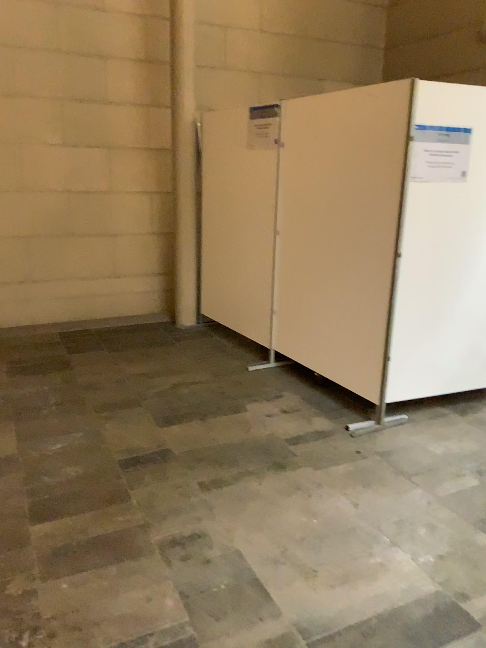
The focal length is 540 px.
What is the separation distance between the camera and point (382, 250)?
9.94 ft

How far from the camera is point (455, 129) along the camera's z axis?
2.94m

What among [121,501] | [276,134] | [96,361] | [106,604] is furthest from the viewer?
[96,361]

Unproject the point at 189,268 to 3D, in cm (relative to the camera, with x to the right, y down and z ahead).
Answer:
(-49, -49, 491)

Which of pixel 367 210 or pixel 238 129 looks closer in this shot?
pixel 367 210

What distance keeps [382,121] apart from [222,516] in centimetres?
219

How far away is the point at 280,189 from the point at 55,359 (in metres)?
2.16

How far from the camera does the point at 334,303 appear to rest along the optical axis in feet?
11.4

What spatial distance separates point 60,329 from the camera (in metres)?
4.93

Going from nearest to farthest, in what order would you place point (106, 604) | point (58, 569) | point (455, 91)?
point (106, 604) → point (58, 569) → point (455, 91)

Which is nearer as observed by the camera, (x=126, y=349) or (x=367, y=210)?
(x=367, y=210)

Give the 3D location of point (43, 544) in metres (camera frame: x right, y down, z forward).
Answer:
(-0.81, 0.90, 2.17)

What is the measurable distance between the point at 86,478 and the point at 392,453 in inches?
63.9

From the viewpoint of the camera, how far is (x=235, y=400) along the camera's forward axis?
11.8 feet

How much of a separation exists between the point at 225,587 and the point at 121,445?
1196 mm

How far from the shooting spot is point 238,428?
10.6 feet

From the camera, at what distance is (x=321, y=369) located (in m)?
3.66

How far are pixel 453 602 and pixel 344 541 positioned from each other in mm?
461

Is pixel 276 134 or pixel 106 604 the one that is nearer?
pixel 106 604

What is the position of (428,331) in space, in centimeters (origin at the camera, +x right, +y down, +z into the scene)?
(111, 6, 325)

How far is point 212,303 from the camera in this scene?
492 centimetres

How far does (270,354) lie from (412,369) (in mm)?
1331

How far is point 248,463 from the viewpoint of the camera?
282cm
